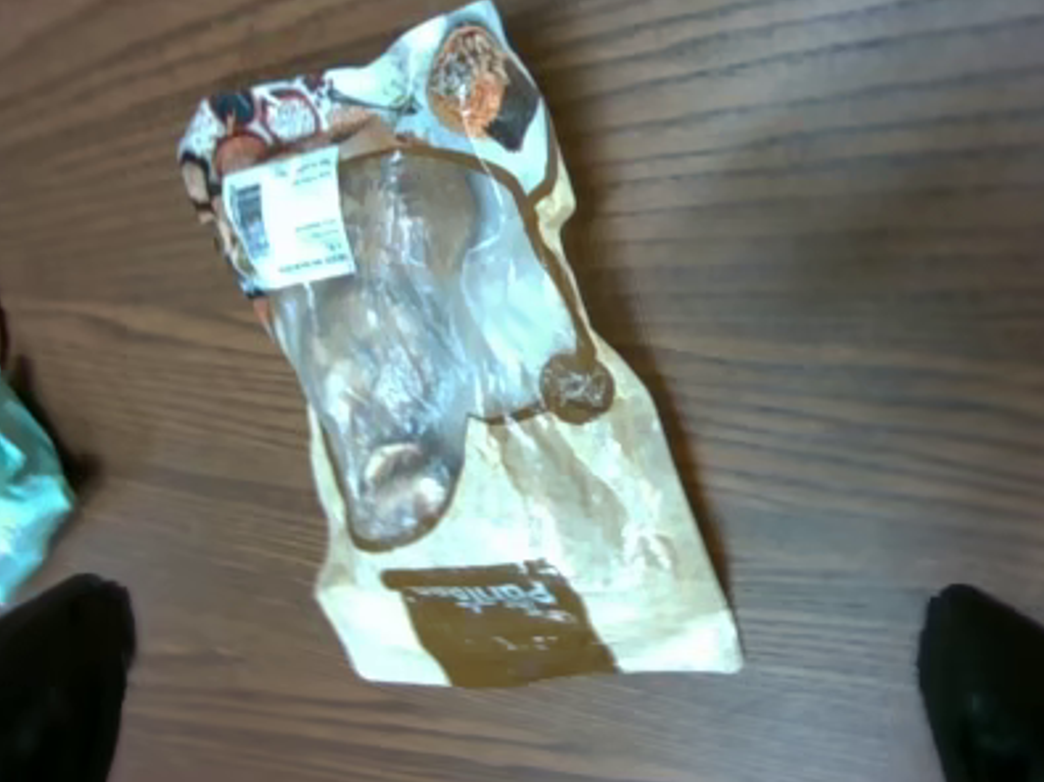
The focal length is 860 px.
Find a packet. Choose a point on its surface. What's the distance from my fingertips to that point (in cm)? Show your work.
Where the fingertips would meet: at (540, 628), depth ≈ 9.5 cm
Packet: at (516, 571), depth ≈ 27.4 cm
Forward = object depth - fingertip depth = 27.4 - 9.5 = 17.9 cm
Right of the fingertips ≈ -0.8 cm
Down from the fingertips ≈ 4.8 cm
Distance = √(forward² + right² + down²) = √(17.9² + (-0.8)² + 4.8²) = 18.5 cm
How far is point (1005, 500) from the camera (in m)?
0.237
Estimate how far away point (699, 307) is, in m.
0.256
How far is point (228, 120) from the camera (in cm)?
28.0
